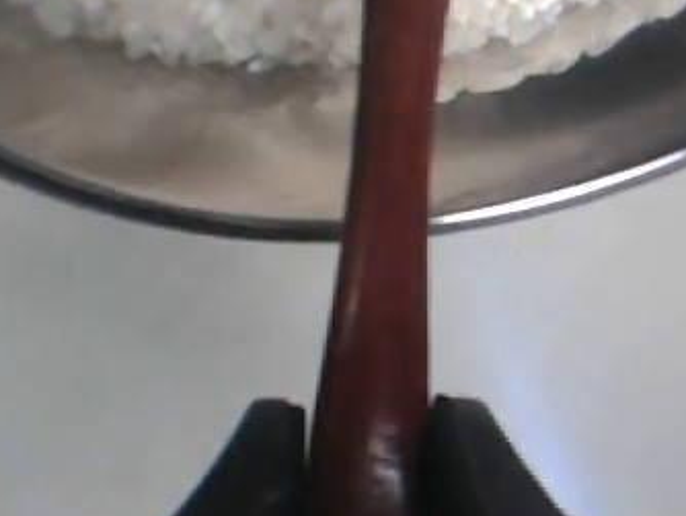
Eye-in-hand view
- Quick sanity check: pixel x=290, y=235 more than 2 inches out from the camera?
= Yes
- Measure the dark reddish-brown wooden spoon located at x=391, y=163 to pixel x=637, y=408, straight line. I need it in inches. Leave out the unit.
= 12.6
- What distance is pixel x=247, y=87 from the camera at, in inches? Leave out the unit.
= 5.3
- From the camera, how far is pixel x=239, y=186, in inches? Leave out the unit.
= 5.0
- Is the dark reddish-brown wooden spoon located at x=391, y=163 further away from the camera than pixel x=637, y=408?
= No
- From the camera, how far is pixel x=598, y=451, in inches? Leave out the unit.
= 16.9
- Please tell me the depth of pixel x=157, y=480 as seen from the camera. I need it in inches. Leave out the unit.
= 14.2
